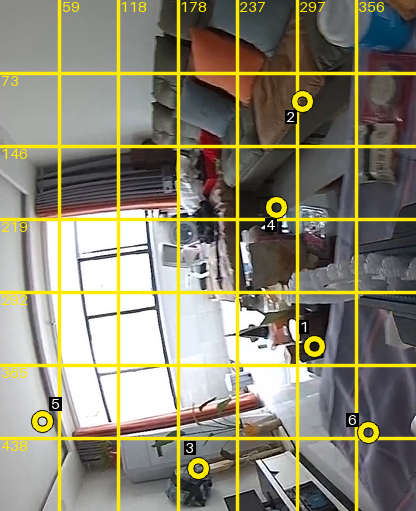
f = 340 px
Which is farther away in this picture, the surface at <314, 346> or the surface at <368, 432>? the surface at <314, 346>
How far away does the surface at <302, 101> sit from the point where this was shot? about 1.14 meters
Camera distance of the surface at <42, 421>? about 2.71 meters
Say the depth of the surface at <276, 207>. about 2.41 meters
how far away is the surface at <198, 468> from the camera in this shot about 2.71 meters
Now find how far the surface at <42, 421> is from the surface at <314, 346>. about 2.85 meters
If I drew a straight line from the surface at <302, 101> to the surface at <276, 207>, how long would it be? about 1.30 meters
